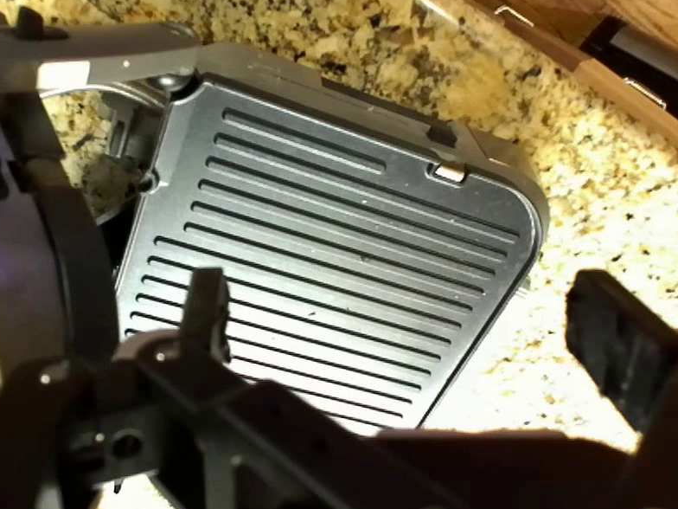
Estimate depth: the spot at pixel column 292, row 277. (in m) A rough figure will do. 0.39 m.
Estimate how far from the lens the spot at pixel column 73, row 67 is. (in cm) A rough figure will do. 22 cm.
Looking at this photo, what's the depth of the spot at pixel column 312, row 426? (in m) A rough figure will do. 0.09 m.
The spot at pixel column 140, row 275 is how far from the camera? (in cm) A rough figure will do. 37 cm.
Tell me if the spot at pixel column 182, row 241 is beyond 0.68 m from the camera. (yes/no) No.
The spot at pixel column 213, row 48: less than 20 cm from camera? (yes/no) No.
